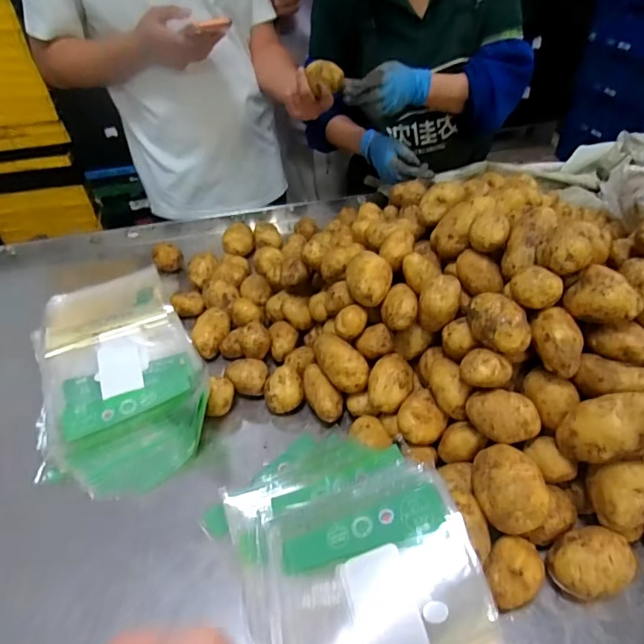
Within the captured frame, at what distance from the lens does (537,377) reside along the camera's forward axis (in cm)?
55.6

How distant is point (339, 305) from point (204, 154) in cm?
60.4

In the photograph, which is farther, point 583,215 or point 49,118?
point 49,118

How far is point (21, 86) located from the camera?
177.7 cm

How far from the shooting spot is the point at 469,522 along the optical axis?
0.478 meters

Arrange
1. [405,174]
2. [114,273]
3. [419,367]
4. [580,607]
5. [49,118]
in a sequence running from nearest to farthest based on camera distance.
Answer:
[580,607], [419,367], [405,174], [114,273], [49,118]

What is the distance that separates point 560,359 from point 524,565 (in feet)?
0.743

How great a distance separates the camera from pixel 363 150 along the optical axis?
3.387 feet

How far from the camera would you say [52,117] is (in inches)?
72.23

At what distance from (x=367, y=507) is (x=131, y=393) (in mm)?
400

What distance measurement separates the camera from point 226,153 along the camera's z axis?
3.547 ft

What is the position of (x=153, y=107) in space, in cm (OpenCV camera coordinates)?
(-36.9, -47.2, 104.4)

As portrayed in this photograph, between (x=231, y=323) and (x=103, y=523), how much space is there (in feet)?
1.175

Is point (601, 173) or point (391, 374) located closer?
point (391, 374)

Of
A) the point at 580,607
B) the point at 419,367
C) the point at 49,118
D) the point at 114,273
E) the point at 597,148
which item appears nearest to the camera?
the point at 580,607

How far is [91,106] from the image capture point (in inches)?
72.48

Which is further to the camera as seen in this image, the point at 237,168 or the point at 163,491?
the point at 237,168

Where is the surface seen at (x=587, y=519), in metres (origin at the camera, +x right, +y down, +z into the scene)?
(0.324, 0.241, 0.533)

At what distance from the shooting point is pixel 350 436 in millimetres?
591

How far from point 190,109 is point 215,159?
0.113m

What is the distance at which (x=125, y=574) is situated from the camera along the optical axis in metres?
0.543

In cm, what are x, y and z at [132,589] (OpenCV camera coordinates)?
(-21.8, 30.9, 52.5)

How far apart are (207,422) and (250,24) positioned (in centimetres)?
92.6
